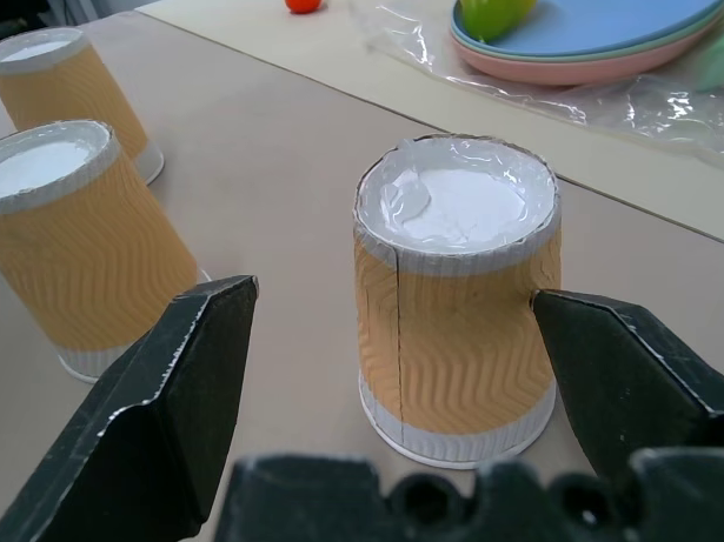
proximity winner the spot at (633, 221) vs the spot at (493, 178): The spot at (493, 178)
dist the spot at (391, 226) to the spot at (455, 362): 40 millimetres
distance camera to the spot at (198, 124): 354 millimetres
straight-line distance the spot at (334, 432) to the spot at (493, 178): 102 millimetres
distance camera to the spot at (391, 226): 115 millimetres
the spot at (455, 362) z-depth: 123 millimetres
